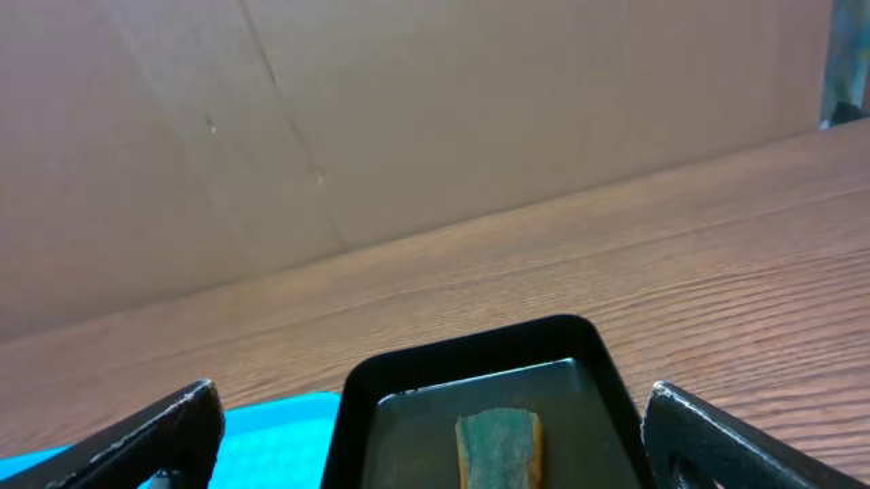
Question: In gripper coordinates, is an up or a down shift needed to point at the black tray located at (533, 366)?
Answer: Down

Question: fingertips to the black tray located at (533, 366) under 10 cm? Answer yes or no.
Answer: No

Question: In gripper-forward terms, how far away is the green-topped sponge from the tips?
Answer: 3.8 cm

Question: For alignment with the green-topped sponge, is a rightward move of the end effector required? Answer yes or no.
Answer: Yes

